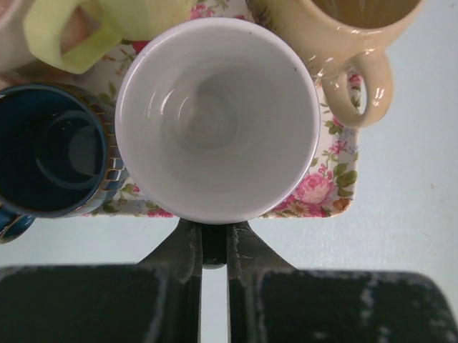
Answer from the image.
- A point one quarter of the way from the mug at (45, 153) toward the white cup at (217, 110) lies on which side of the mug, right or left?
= right
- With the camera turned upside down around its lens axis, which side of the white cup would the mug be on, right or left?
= right
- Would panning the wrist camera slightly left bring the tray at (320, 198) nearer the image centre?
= no
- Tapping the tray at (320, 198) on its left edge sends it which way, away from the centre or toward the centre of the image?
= away from the centre
